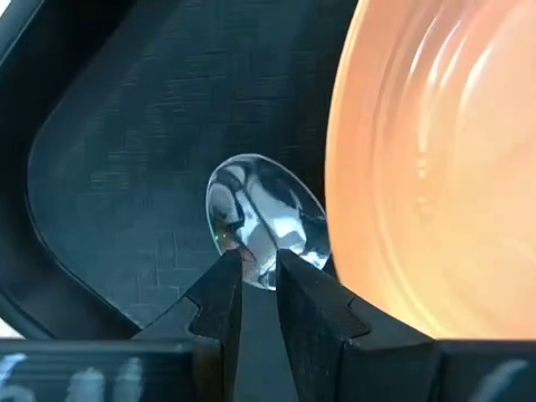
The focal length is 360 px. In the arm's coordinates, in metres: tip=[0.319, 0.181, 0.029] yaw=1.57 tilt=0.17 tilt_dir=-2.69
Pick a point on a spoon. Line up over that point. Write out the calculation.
Spoon: pixel (266, 225)
Where the gripper would land: (261, 239)
Offset right in the image ≈ 0.001 m
Offset up in the image ≈ 0.005 m
Image right, in the arm's axes = (cos(yaw), sin(yaw)) = (cos(1.57), sin(1.57)) = (0.001, 1.000)
Image up, in the arm's axes = (-sin(yaw), cos(yaw)) = (-1.000, 0.001)
Move = offset right × image right + offset up × image up = 0.001 × (0.001, 1.000) + 0.005 × (-1.000, 0.001) = (-0.005, 0.001) m
Target = tip + move = (0.319, 0.181) + (-0.005, 0.001) = (0.314, 0.182) m
Distance to move = √((-0.005)² + 0.001²) = 0.005 m
Already lined up (within 0.02 m)? 0.005 < 0.02, so yes
